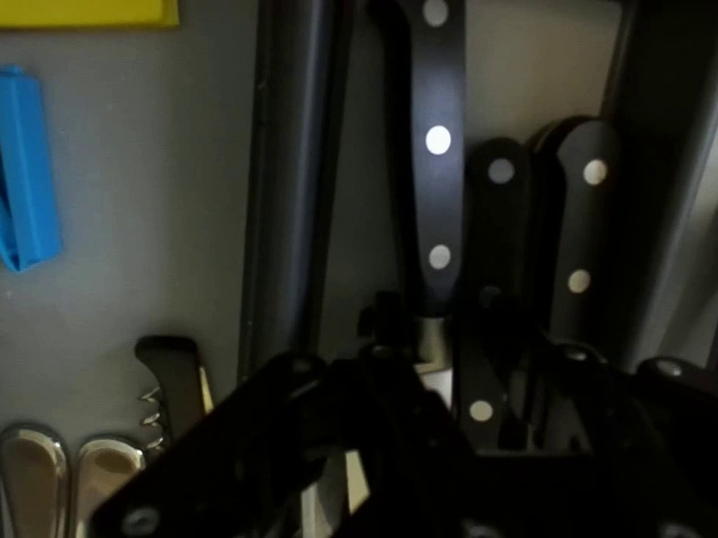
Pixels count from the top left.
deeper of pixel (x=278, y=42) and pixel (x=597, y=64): Pixel (x=597, y=64)
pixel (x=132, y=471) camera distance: 19 centimeters
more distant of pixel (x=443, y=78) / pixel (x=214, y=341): Pixel (x=214, y=341)
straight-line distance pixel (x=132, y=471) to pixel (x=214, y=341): 6 centimeters
